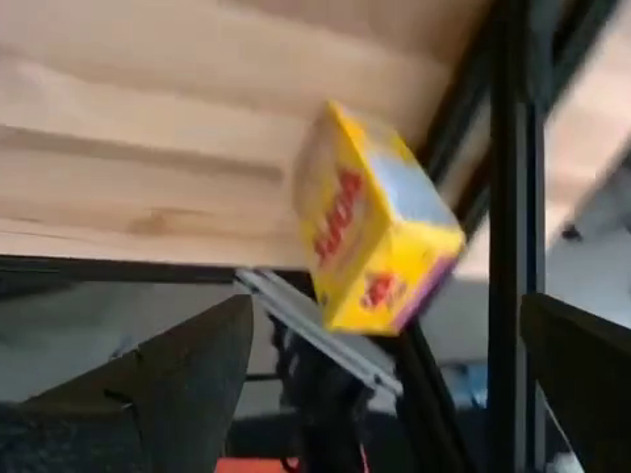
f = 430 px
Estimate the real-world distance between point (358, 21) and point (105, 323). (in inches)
Around 11.4 inches.
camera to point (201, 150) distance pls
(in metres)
I'd estimate 0.261 metres.
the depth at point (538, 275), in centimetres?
Around 20.4 centimetres.
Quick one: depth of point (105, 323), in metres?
0.348 metres or so.
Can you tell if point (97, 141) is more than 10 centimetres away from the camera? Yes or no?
Yes.
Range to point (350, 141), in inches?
Somewhere near 8.7 inches.
